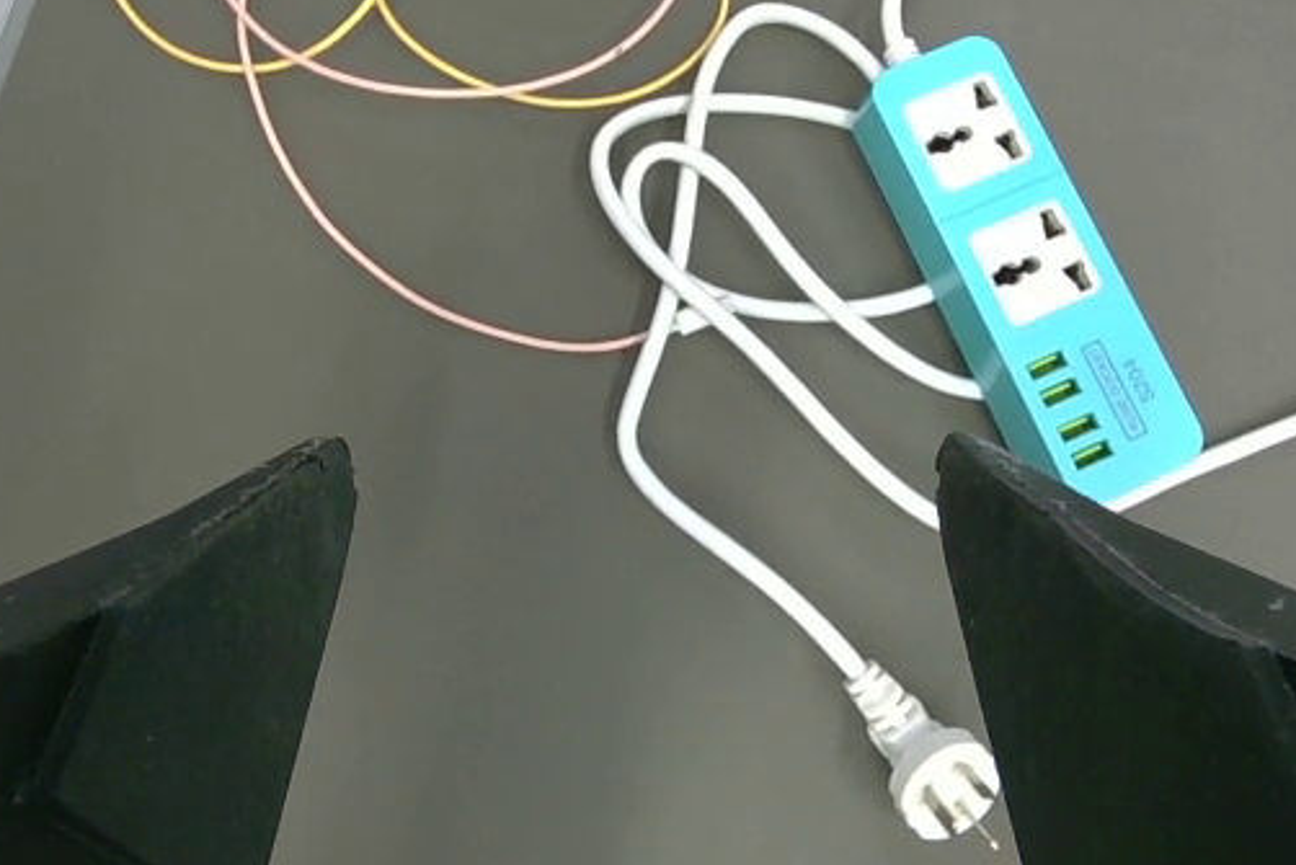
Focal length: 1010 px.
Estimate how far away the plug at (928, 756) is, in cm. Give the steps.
Physical size ≈ 2.7 cm
Endpoints: (892, 772), (973, 738)
Apparent size = √((973 − 892)² + (772 − 738)²) = 88 px
Depth = focal length × physical size / apparent size = 1010 × 2.7 / 88 = 31.0 cm
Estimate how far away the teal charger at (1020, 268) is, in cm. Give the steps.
Physical size ≈ 15.8 cm
Endpoints: (915, 58), (1131, 489)
Apparent size = √((1131 − 915)² + (489 − 58)²) = 482 px
Depth = focal length × physical size / apparent size = 1010 × 15.8 / 482 = 33.1 cm
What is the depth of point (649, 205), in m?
0.366
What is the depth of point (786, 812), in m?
0.323
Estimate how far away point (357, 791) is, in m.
0.315
